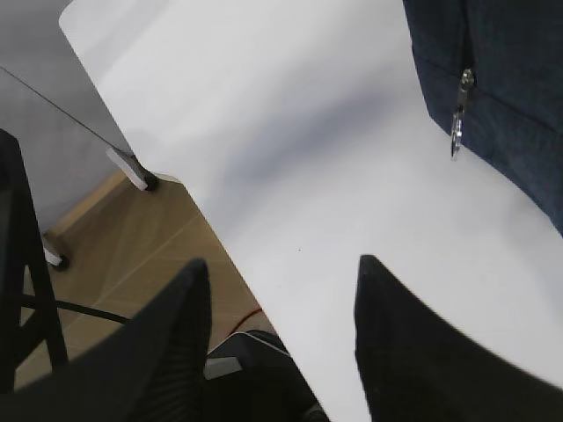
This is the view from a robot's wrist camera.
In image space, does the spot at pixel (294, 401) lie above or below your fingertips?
Below
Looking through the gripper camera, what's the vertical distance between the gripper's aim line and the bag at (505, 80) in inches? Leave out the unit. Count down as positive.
-1.6
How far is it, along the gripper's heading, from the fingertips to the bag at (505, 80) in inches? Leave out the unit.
3.6
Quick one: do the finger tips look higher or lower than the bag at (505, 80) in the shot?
Lower
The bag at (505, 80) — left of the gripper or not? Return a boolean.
False
